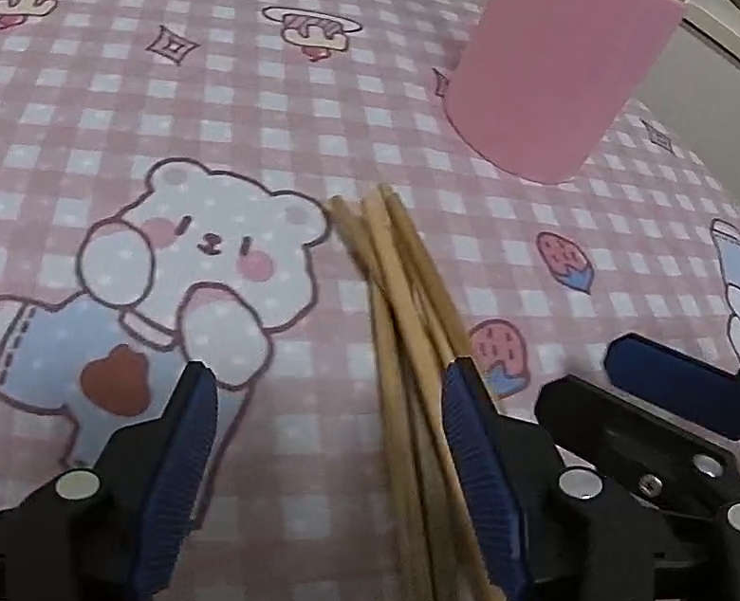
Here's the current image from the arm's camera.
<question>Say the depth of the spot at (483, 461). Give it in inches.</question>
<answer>4in.</answer>
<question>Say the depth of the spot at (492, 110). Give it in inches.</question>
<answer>8in.</answer>
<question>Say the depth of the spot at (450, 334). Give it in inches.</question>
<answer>6in.</answer>
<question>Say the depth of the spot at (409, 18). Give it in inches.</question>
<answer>11in.</answer>
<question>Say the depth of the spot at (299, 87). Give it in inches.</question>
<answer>8in.</answer>
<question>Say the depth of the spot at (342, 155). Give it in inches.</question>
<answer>8in.</answer>
